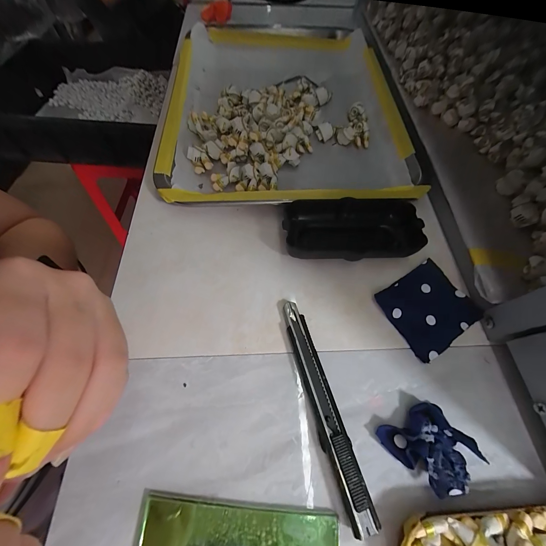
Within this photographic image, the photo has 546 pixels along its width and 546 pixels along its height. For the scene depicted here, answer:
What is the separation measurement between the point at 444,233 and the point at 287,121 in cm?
19.1

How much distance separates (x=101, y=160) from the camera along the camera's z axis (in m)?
0.641

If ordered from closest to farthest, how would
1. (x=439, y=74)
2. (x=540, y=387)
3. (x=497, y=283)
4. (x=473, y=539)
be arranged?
(x=473, y=539)
(x=540, y=387)
(x=497, y=283)
(x=439, y=74)

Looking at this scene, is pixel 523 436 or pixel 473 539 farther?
pixel 523 436

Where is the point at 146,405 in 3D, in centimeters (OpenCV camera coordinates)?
(-8.2, 8.7, 16.3)

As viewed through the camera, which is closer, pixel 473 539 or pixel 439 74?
pixel 473 539

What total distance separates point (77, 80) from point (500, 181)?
108.5cm

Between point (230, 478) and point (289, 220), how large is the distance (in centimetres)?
19.0

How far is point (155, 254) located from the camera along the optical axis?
21.5 cm

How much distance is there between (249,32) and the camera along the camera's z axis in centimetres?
35.3

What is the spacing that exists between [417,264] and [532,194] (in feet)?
0.388

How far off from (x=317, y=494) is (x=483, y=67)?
0.435 meters

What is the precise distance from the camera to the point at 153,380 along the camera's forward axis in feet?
0.555

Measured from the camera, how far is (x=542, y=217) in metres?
0.202

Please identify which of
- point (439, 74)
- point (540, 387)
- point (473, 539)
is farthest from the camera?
point (439, 74)

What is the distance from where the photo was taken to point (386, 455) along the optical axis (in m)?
0.154

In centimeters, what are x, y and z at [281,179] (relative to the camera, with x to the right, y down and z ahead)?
(0.9, -9.9, 26.2)

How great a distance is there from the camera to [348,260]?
0.679ft

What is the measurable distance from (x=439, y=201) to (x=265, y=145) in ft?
0.581

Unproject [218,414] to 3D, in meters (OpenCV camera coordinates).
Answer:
(-0.036, 0.093, 0.163)

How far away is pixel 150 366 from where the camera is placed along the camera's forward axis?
0.571 feet

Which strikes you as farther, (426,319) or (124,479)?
(426,319)

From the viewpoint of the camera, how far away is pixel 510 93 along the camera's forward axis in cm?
25.6
